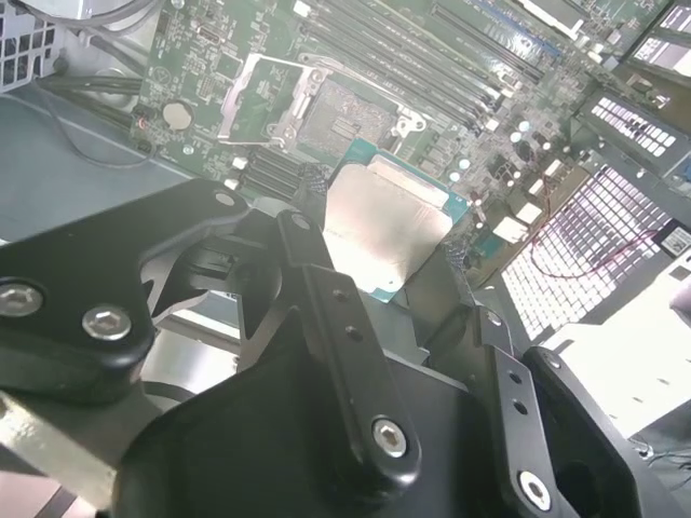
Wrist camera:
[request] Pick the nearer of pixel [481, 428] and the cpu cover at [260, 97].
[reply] pixel [481, 428]
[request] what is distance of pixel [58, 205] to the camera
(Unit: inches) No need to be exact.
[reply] 10 in
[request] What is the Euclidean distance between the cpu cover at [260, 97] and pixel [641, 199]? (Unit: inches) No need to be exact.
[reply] 10 in
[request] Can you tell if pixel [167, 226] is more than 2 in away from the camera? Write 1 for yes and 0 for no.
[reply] 1
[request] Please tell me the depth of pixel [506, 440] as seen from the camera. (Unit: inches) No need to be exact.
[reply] 3 in
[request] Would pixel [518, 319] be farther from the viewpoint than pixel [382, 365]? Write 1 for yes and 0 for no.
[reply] 1
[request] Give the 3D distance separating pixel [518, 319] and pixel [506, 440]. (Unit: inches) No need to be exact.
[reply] 10 in
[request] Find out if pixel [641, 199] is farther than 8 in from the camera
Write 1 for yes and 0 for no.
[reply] 1
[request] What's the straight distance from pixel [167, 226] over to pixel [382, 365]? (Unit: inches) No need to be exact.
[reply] 2 in
